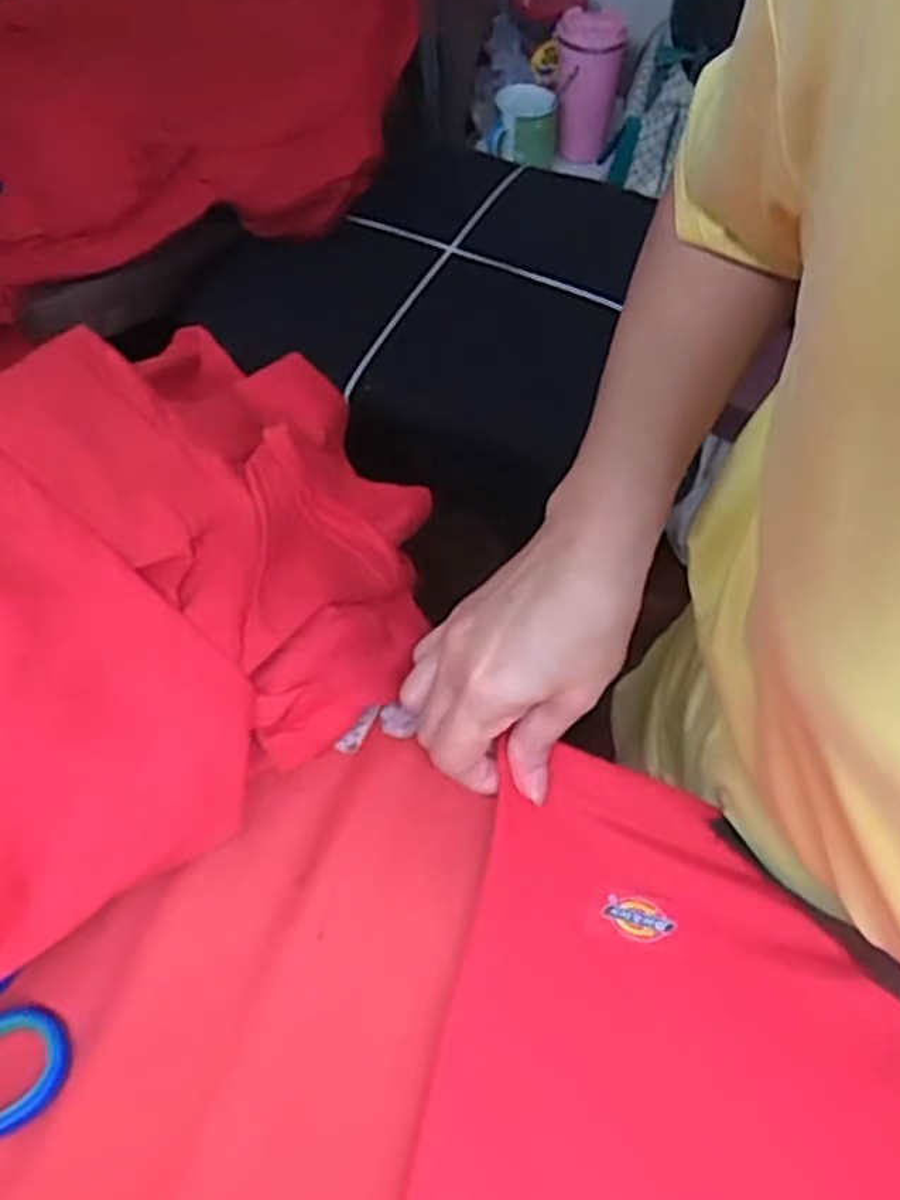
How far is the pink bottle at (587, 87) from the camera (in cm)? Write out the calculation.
Opposite edges: (591, 9), (591, 165)
True size ≈ 19.4 cm
Apparent size = 165 - 9 = 156 px
Focal length ≈ 890 px
Depth = focal length · true size / apparent size = 890 · 19.4 / 156 = 110.7 cm
